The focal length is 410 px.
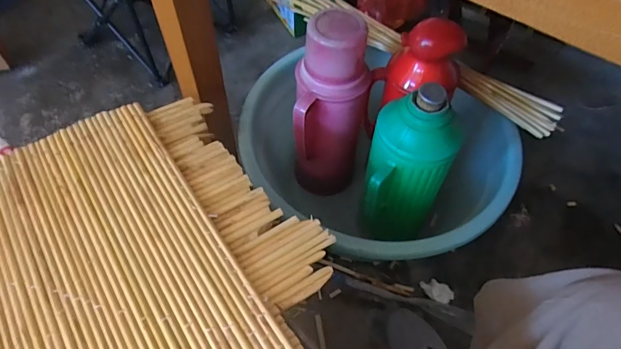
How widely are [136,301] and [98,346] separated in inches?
2.01

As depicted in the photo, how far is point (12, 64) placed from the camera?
1031mm

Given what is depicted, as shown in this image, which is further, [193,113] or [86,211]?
[193,113]

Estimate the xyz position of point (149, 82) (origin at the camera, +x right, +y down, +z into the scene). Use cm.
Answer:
(-39.6, -22.6, 103.6)

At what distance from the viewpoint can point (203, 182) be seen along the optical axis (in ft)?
1.66

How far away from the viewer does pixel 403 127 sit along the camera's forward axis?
1.891 ft

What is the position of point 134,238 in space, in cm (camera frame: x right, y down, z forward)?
(-19.6, 7.1, 46.2)

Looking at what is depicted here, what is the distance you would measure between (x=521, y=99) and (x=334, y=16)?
35.1 centimetres

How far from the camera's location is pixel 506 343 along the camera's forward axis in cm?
43.3

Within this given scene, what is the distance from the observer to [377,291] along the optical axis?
0.74 metres

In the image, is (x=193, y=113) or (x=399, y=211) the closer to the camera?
(x=193, y=113)

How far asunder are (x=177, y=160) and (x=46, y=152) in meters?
0.16

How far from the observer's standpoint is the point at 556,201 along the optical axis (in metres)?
0.85

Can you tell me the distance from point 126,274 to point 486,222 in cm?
49.9

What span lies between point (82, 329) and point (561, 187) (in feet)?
2.95

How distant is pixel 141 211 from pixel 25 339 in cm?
16.2

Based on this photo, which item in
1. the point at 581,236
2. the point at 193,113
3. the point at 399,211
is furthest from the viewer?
the point at 581,236

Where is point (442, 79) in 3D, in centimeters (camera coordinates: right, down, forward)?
(21.3, -15.3, 67.1)

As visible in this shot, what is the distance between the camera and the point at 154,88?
40.48 inches

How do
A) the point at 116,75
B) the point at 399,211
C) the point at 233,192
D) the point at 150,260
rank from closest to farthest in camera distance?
1. the point at 150,260
2. the point at 233,192
3. the point at 399,211
4. the point at 116,75

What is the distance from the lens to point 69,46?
1.09 m

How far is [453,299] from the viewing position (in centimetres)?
73.5

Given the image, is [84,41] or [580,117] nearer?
[580,117]
